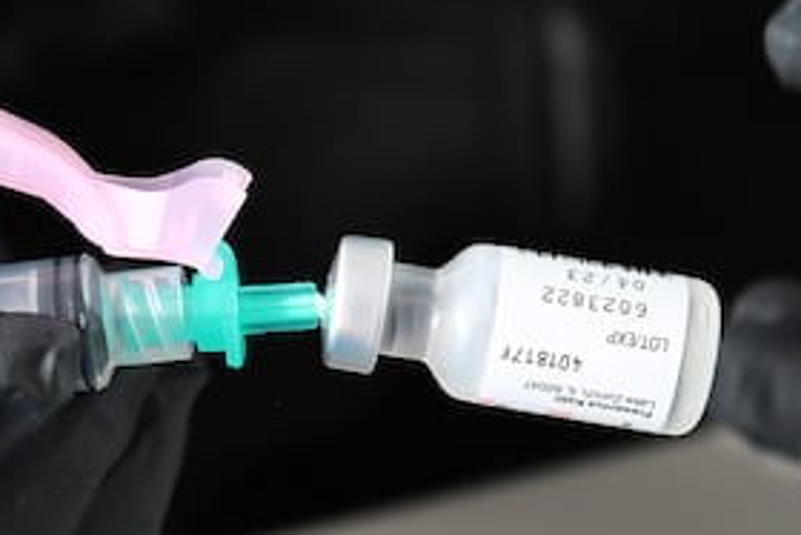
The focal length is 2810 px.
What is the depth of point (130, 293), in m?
0.287
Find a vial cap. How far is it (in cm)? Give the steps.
Pixel: (356, 304)
Opposite edges: (347, 370), (367, 238)
Apparent span = sqrt((367 - 347)**2 + (370 - 238)**2) = 134 px
True span ~ 1.4 cm
Distance = focal length * true span / apparent span = 2810 * 1.4 / 134 = 29.4 cm
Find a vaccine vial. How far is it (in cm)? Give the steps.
Pixel: (530, 333)
Opposite edges: (327, 298), (713, 361)
Apparent span = sqrt((713 - 327)**2 + (361 - 298)**2) = 391 px
True span ~ 3.9 cm
Distance = focal length * true span / apparent span = 2810 * 3.9 / 391 = 28.0 cm
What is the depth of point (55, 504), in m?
0.292
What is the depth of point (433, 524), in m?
0.352
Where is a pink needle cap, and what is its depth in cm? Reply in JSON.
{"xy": [1, 153], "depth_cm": 27.9}
